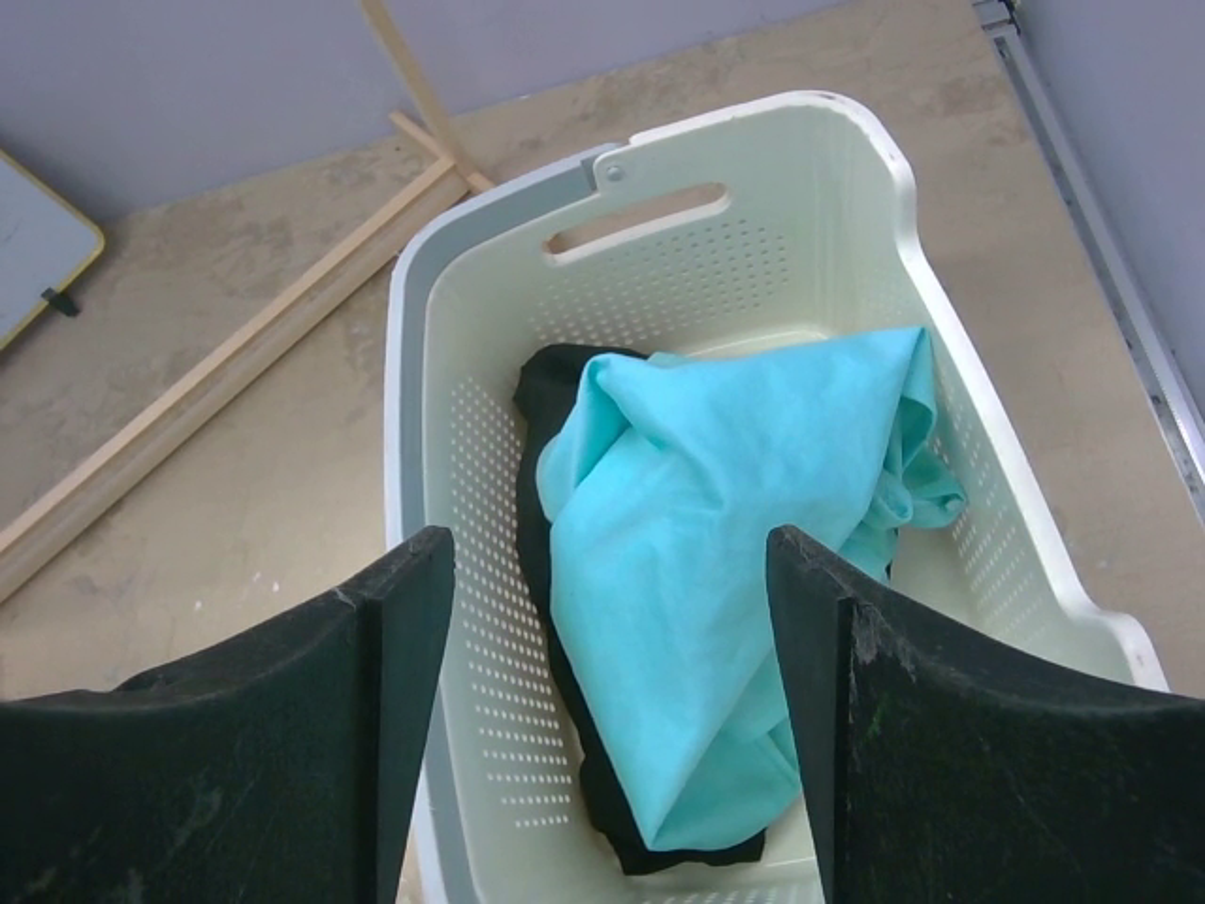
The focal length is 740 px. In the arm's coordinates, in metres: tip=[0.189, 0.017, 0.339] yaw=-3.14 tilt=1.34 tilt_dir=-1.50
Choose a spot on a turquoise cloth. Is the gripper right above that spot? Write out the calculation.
Turquoise cloth: pixel (680, 456)
Where the gripper would land: (741, 689)
Gap right in the picture ≈ -0.016 m
Gap up in the picture ≈ 0.099 m
Picture right, in the arm's axes = (cos(yaw), sin(yaw)) = (cos(-3.14), sin(-3.14)) = (-1.000, -0.002)
Picture up, in the arm's axes = (-sin(yaw), cos(yaw)) = (0.002, -1.000)
Move = gap right × picture right + gap up × picture up = -0.016 × (-1.000, -0.002) + 0.099 × (0.002, -1.000) = (0.016, -0.099) m
New position = tip + move = (0.189, 0.017) + (0.016, -0.099) = (0.205, -0.082) m
Distance to move = √(0.016² + (-0.099)²) = 0.100 m
Lined up (within 0.02 m)? 0.100 ≥ 0.02, so no
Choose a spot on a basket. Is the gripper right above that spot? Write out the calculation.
Basket: pixel (780, 240)
Where the gripper would land: (741, 689)
Gap right in the picture ≈ 0.041 m
Gap up in the picture ≈ 0.265 m
Picture right, in the arm's axes = (cos(yaw), sin(yaw)) = (cos(-3.14), sin(-3.14)) = (-1.000, -0.002)
Picture up, in the arm's axes = (-sin(yaw), cos(yaw)) = (0.002, -1.000)
Move = gap right × picture right + gap up × picture up = 0.041 × (-1.000, -0.002) + 0.265 × (0.002, -1.000) = (-0.040, -0.265) m
New position = tip + move = (0.189, 0.017) + (-0.040, -0.265) = (0.149, -0.248) m
Distance to move = √((-0.040)² + (-0.265)²) = 0.268 m
Lined up (within 0.02 m)? 0.268 ≥ 0.02, so no
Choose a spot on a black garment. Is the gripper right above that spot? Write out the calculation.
Black garment: pixel (546, 394)
Where the gripper would land: (741, 689)
Gap right in the picture ≈ -0.115 m
Gap up in the picture ≈ 0.192 m
Picture right, in the arm's axes = (cos(yaw), sin(yaw)) = (cos(-3.14), sin(-3.14)) = (-1.000, -0.002)
Picture up, in the arm's axes = (-sin(yaw), cos(yaw)) = (0.002, -1.000)
Move = gap right × picture right + gap up × picture up = -0.115 × (-1.000, -0.002) + 0.192 × (0.002, -1.000) = (0.115, -0.192) m
New position = tip + move = (0.189, 0.017) + (0.115, -0.192) = (0.304, -0.175) m
Distance to move = √(0.115² + (-0.192)²) = 0.224 m
Lined up (within 0.02 m)? 0.224 ≥ 0.02, so no
